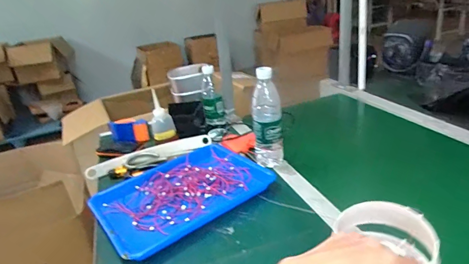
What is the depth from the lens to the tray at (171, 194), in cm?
72.7
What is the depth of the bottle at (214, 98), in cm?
102.9
